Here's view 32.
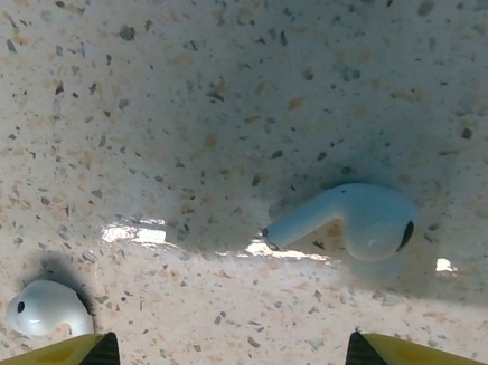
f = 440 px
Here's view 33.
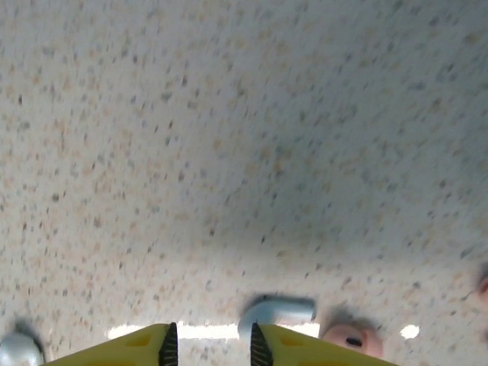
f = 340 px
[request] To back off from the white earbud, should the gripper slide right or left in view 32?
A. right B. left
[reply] B
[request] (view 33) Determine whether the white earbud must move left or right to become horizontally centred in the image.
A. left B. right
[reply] B
